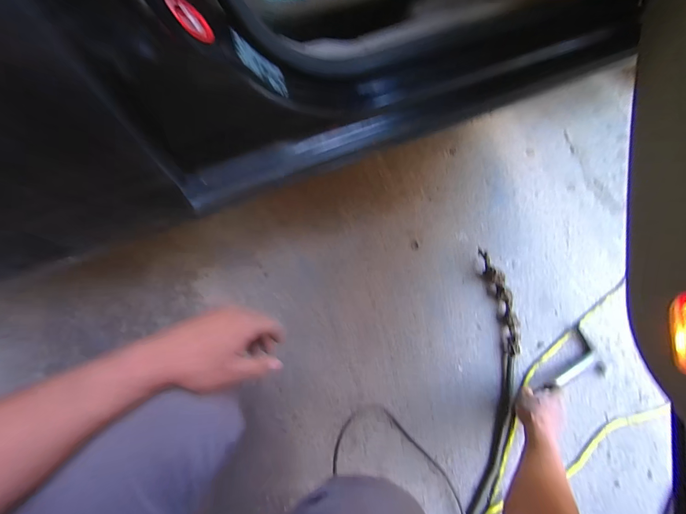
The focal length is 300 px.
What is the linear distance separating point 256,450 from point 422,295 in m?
0.530

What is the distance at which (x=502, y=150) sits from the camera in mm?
960

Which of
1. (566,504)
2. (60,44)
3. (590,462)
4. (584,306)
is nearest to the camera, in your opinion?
(60,44)

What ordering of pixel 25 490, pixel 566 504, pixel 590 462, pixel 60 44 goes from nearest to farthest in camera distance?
pixel 25 490, pixel 60 44, pixel 566 504, pixel 590 462

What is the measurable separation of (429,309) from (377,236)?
242mm

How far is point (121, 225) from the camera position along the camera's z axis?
0.451 meters

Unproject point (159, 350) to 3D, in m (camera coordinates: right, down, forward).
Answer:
(-0.176, 0.089, 0.287)

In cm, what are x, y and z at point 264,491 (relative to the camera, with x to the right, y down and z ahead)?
(-16.6, 49.6, 63.3)

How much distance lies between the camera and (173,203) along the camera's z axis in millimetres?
472

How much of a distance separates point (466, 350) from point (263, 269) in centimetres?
56.0

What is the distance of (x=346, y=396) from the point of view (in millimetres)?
697

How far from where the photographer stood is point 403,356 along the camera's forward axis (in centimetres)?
72.5

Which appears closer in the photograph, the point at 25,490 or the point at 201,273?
the point at 25,490

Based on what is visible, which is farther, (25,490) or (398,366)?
(398,366)

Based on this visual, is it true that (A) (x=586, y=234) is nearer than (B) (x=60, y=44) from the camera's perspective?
No

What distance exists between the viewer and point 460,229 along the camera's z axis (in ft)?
2.831

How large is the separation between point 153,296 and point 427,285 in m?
0.717

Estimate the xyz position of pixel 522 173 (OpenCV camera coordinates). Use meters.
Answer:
(0.577, -0.269, 0.960)

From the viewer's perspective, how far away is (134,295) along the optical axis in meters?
0.772

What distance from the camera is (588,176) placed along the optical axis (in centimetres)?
100.1

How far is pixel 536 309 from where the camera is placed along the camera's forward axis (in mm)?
816

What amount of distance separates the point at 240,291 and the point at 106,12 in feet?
1.983

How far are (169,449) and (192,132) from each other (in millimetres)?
435
